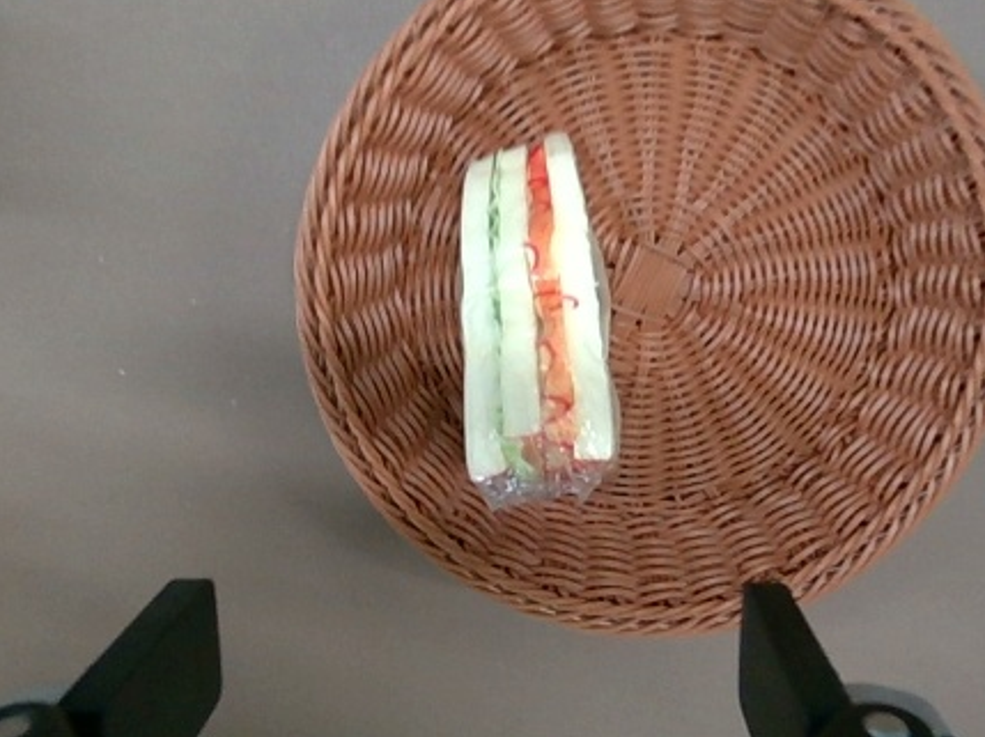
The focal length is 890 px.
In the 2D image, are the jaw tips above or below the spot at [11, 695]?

above

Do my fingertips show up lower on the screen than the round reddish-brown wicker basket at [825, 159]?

yes

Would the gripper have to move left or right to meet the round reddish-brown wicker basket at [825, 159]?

right

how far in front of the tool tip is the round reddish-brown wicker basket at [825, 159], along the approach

24.3 cm

